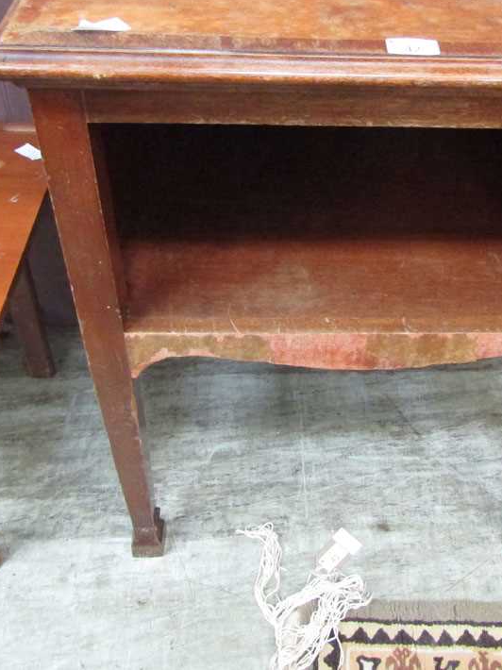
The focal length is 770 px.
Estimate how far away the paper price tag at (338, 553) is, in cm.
117.1
